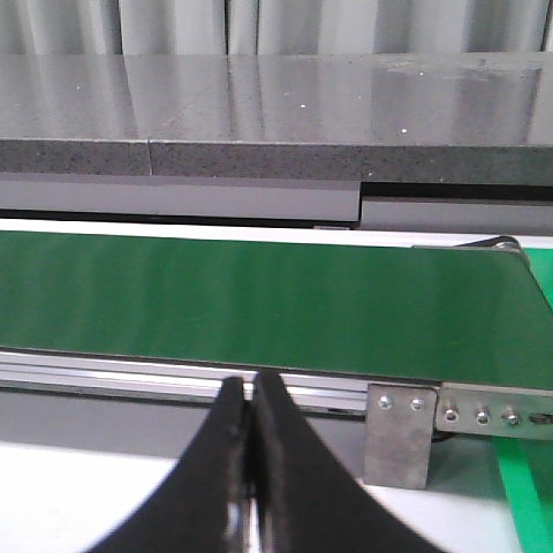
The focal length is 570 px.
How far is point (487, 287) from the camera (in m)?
0.367
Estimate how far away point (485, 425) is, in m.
0.281
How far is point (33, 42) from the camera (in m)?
1.188
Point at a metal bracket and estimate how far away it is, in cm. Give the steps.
Location: (400, 423)
Opposite edges: (366, 432), (431, 438)
Span in pixels = sqrt((431 - 366)^2 + (438 - 432)^2) = 65 px
True span ≈ 3.3 cm
Depth = focal length * true span / span in pixels = 570 * 3.3 / 65 = 28.9 cm
